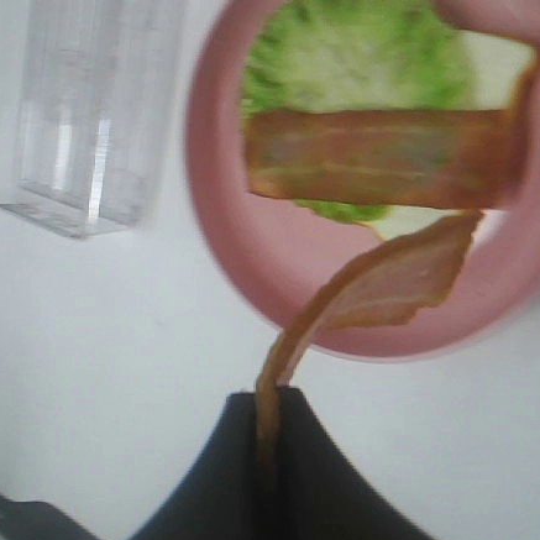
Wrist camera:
Query: How wide should I open the fingers to get around the bacon strip at (405, 157)?
Result: about 4.2 centimetres
Query: What's the span of the bacon strip at (405, 157) along its longest direction?
Result: about 12.6 centimetres
Query: How far back from the lens is the bacon strip at (405, 157)?
Result: about 27.8 centimetres
